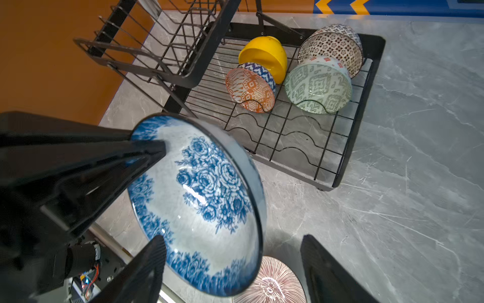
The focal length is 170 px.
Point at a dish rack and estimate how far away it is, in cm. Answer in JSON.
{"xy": [374, 47], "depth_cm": 32.5}
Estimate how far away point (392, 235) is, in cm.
28.3
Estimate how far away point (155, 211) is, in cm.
15.4
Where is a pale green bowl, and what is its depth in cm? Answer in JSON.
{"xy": [316, 86], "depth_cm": 36.1}
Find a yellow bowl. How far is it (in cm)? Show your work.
Location: (267, 54)
Edges: (246, 44), (287, 66)
Size in pixels = sqrt((287 - 246)^2 + (66 - 44)^2) = 47 px
Actual size: about 9.3 cm
Distance from the camera = focal length * actual size / size in pixels = 170 * 9.3 / 47 = 33.6 cm
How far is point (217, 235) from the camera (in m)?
0.148
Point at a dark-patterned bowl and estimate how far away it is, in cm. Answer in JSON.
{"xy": [333, 44], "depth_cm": 28.9}
